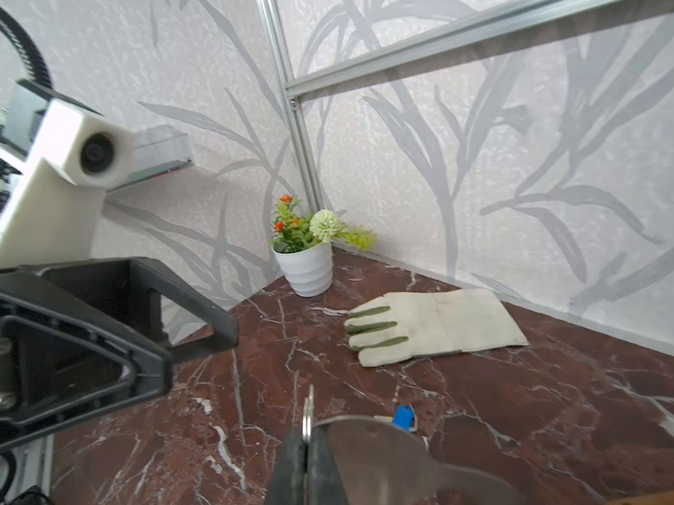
Hey, which is nearer the camera, the pale canvas glove at (x=432, y=325) or pixel (x=341, y=64)?
[A] pixel (x=341, y=64) [B] the pale canvas glove at (x=432, y=325)
Answer:
B
Compare the depth of the ribbed white plant pot at (x=304, y=268) and pixel (x=430, y=501). Which is farther?
[A] pixel (x=430, y=501) [B] the ribbed white plant pot at (x=304, y=268)
Answer:
B
At what distance from the camera does pixel (x=587, y=19) appear?
[A] 0.40 m [B] 0.25 m
Answer:
A
In this picture, how far from the camera is pixel (x=583, y=152)?
[A] 0.15 m [B] 0.21 m [C] 0.45 m [D] 0.31 m
Answer:
C
Roughly how far is the pale canvas glove at (x=432, y=325) from the ribbed white plant pot at (x=304, y=268) in the actual scene?
[A] 0.16 m [B] 0.27 m
Answer:
B
Say how far pixel (x=401, y=344) is from pixel (x=460, y=277).
[A] 0.15 m [B] 0.23 m
Answer:
B
